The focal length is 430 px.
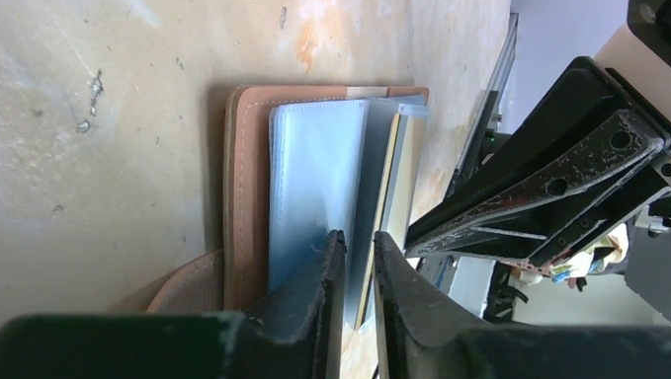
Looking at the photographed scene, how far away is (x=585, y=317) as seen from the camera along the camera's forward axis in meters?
4.43

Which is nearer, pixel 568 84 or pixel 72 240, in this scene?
pixel 72 240

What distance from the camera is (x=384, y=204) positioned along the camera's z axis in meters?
0.17

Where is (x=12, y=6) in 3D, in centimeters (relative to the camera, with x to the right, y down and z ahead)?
(-4.7, -2.7, 6.4)

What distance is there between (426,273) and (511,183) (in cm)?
12.7

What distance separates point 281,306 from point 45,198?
0.04 meters

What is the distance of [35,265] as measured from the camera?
0.238ft

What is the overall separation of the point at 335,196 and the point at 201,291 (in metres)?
0.05

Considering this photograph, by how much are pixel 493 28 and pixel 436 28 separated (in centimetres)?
25.7

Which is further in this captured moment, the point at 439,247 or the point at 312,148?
the point at 439,247

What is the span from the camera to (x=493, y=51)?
493 millimetres

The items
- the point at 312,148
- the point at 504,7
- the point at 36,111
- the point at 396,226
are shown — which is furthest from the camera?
the point at 504,7

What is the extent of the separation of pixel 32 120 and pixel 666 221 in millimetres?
364

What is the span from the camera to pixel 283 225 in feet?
0.38

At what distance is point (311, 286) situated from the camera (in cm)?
9.9

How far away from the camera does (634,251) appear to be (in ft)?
3.44

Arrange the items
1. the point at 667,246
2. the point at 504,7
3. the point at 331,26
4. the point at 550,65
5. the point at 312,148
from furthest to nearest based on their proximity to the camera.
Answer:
the point at 667,246
the point at 550,65
the point at 504,7
the point at 331,26
the point at 312,148

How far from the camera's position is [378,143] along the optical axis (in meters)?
0.15

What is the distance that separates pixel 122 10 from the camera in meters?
0.08

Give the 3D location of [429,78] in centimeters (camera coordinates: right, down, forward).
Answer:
(5.9, -7.0, 26.5)

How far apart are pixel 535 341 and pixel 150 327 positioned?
0.03 m

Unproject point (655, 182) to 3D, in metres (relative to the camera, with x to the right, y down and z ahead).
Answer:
(0.151, -0.003, 0.191)

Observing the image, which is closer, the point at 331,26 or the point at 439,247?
the point at 331,26
